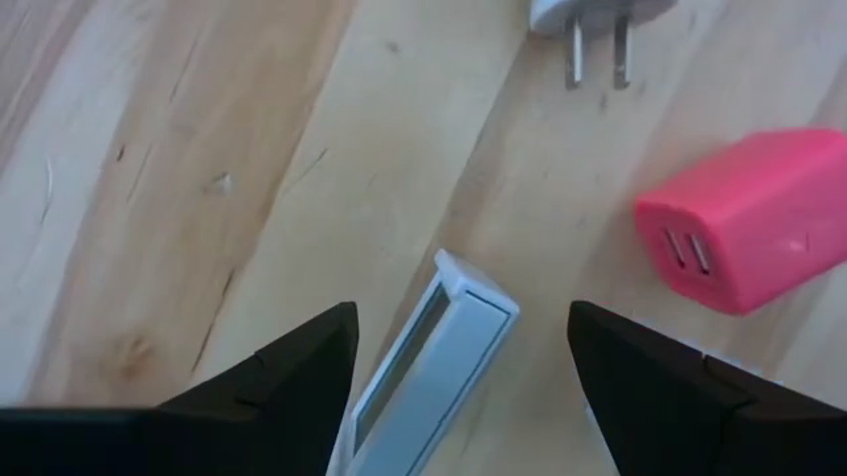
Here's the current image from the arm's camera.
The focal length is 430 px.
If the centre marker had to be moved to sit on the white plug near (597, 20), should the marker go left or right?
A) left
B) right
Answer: B
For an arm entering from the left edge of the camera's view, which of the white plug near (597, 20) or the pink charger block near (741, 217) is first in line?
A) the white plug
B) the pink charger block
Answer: A
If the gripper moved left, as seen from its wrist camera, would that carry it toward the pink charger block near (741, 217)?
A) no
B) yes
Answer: A
